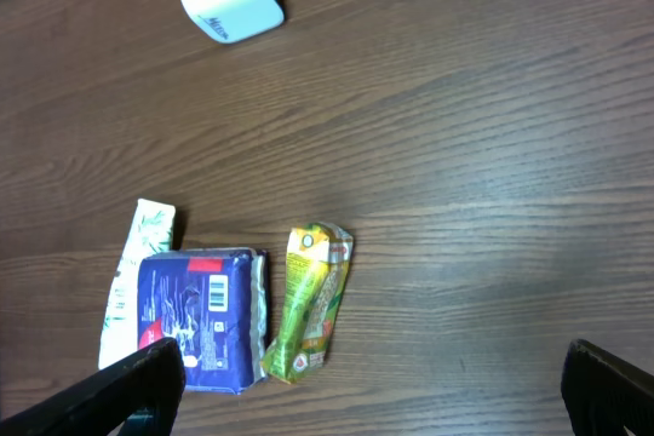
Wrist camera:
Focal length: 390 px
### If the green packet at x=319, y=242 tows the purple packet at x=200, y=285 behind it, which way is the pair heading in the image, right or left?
right

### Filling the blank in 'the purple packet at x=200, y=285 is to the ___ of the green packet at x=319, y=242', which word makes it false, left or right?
right

